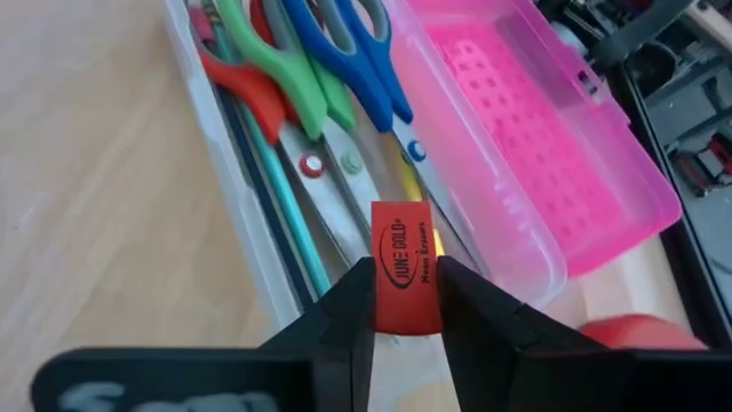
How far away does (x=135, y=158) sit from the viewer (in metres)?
0.140

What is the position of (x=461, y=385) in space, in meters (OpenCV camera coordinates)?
(0.021, 0.040, 0.082)

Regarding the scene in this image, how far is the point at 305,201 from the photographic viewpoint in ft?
0.509

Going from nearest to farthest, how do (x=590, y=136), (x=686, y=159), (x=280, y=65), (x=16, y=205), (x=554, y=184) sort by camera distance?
(x=16, y=205) → (x=280, y=65) → (x=554, y=184) → (x=590, y=136) → (x=686, y=159)

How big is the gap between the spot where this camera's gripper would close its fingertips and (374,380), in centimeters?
5.9

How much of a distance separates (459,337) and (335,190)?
9.2cm

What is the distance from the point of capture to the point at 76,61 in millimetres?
147

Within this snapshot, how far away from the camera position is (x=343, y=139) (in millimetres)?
165

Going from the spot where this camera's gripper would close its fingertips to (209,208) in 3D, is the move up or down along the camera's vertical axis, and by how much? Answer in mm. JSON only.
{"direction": "up", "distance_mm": 18}

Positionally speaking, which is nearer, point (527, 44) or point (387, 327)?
point (387, 327)

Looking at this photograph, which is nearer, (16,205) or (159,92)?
(16,205)

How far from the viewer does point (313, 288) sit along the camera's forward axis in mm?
138

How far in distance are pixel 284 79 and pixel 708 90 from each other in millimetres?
3356

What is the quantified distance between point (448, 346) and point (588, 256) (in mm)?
164

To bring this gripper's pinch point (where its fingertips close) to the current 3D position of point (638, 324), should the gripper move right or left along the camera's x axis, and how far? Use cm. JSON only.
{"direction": "right", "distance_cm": 13.6}

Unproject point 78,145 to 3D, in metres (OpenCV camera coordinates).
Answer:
(-0.105, -0.023, 0.133)

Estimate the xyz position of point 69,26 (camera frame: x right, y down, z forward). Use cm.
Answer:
(-12.5, -7.6, 15.3)

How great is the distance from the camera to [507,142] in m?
0.251

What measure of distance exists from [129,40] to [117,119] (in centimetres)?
4.6

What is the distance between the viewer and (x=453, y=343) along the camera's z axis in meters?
0.086

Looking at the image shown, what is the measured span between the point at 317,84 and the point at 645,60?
0.470 meters

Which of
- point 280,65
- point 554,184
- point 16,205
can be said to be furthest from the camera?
point 554,184

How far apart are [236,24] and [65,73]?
0.225 ft

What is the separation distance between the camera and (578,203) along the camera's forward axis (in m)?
0.257

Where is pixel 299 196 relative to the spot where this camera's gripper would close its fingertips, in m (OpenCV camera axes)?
(-0.039, -0.023, 0.046)

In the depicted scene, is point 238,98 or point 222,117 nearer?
point 222,117

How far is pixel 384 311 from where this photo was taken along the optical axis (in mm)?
98
